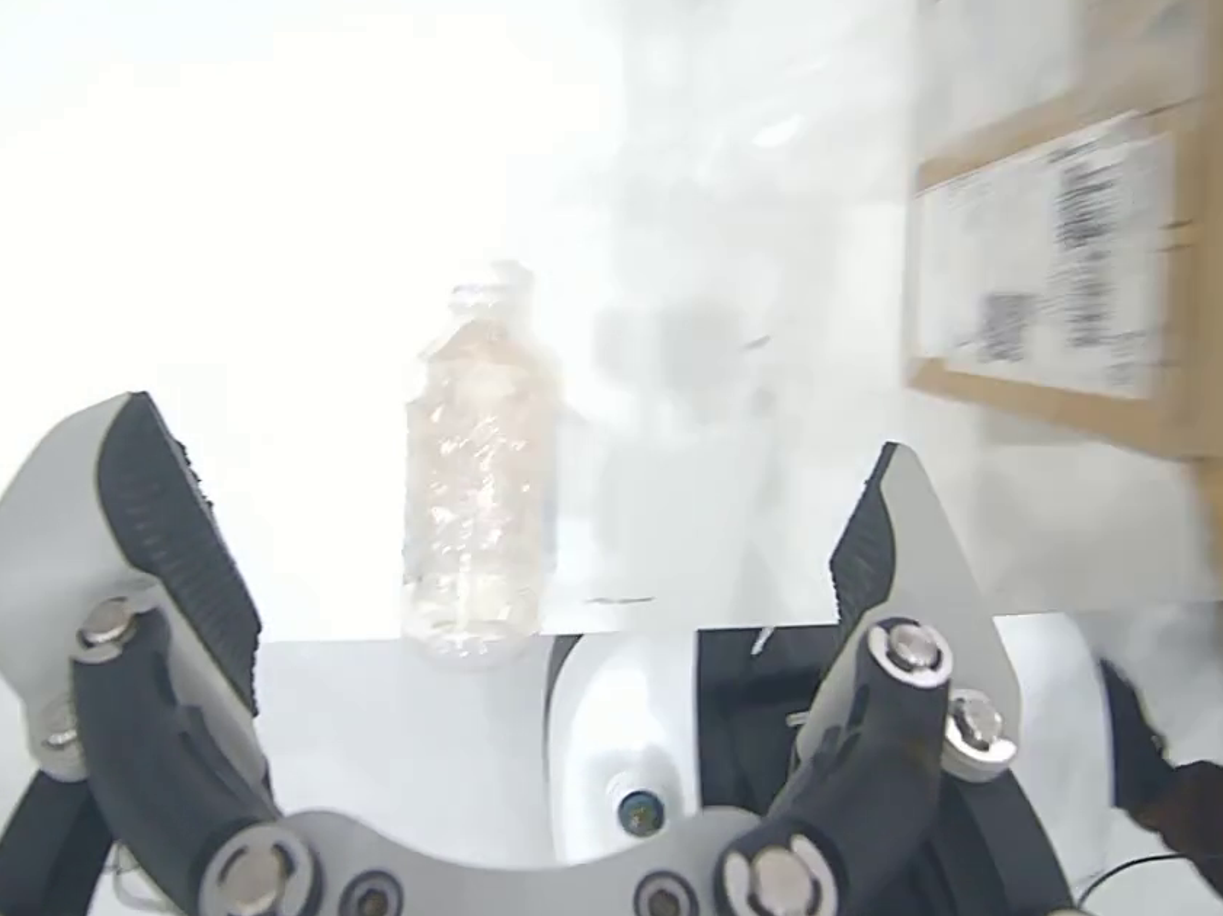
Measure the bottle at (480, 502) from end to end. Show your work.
Physical span: about 17.7 cm
Edges: (476, 655), (487, 270)
Span in pixels = sqrt((487 - 476)^2 + (655 - 270)^2) = 385 px
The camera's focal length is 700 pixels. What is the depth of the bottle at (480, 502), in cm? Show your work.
Distance from the camera = focal length * physical span / span in pixels = 700 * 17.7 / 385 = 32.2 cm
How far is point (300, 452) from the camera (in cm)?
35.3
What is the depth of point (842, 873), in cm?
6.1
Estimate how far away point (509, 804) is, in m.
1.087
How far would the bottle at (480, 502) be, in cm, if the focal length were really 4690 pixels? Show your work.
Distance from the camera = focal length * physical span / span in pixels = 4690 * 17.7 / 385 = 215.6 cm
